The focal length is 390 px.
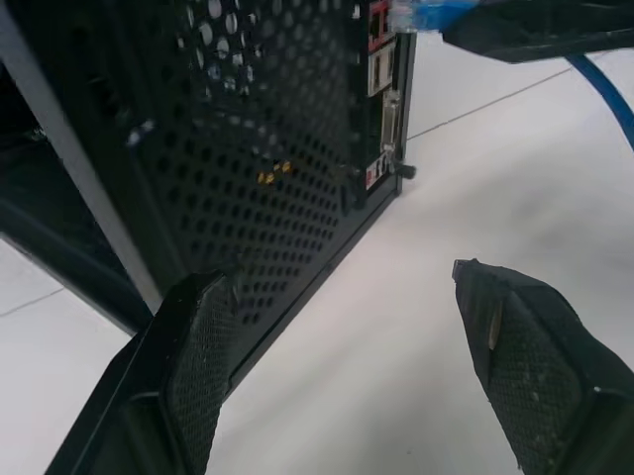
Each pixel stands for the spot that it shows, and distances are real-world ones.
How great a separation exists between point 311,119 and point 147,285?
0.095 meters

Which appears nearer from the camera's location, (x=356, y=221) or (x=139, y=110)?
(x=139, y=110)

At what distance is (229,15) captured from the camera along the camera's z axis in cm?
11.2

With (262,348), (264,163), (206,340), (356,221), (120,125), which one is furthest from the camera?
(356,221)

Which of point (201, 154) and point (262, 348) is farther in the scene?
point (262, 348)

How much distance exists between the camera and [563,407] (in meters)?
0.060

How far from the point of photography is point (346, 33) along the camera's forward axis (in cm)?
16.5

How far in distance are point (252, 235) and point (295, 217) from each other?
3.0 centimetres

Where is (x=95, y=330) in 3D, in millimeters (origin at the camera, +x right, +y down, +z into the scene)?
(-132, 54, 231)

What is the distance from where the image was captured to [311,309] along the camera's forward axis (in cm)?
21.8

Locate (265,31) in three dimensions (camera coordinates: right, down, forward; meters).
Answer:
(-0.017, -0.068, 0.127)

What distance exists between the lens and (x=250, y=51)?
4.91 inches

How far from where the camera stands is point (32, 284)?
0.265 metres

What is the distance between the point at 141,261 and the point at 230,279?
0.124ft

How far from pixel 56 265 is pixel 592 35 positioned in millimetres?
294

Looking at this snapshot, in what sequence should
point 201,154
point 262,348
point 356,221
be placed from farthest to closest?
point 356,221
point 262,348
point 201,154

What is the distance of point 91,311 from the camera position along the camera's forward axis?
0.242m

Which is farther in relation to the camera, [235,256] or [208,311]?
[235,256]

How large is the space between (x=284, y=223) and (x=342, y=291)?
6.8 centimetres

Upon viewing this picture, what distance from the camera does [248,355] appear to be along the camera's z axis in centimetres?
18.9

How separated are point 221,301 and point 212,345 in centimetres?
1.1

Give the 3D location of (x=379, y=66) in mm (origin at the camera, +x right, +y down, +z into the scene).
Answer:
(32, -88, 197)

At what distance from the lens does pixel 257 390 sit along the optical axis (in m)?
0.186
